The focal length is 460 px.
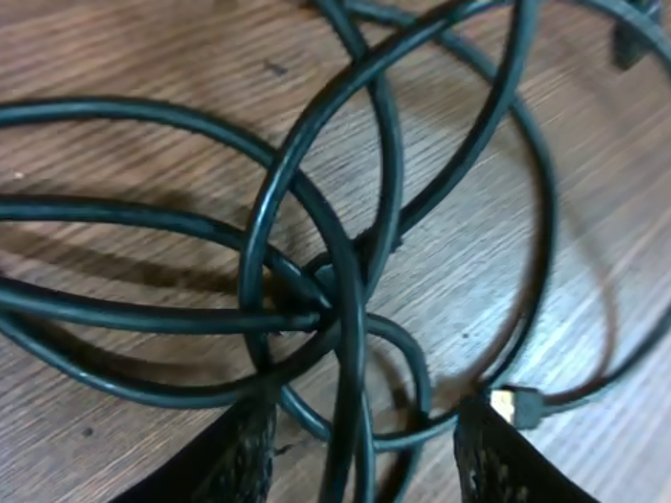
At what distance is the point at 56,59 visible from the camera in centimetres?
11.7

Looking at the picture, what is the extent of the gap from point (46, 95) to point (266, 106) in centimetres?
5.5

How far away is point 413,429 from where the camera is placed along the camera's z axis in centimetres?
15.1

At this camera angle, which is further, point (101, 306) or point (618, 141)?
point (618, 141)

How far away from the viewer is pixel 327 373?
14.1 cm

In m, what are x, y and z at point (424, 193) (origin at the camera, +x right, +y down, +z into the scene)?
(0.025, -0.016, 0.127)

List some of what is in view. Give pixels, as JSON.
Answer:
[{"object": "cables", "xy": [326, 296]}]

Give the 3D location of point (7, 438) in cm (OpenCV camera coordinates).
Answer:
(-7.5, 4.3, 10.9)

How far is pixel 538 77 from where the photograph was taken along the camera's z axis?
0.608 feet

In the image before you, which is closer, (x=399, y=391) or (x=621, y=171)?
(x=399, y=391)

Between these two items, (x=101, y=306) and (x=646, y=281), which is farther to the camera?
(x=646, y=281)

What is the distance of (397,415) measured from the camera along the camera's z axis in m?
0.150

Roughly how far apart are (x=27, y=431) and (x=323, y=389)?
0.074m

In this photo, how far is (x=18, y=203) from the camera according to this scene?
0.108 m

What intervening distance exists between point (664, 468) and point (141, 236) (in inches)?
10.00

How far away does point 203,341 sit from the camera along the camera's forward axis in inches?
5.00

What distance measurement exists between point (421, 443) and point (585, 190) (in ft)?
0.429

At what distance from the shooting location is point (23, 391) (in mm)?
111
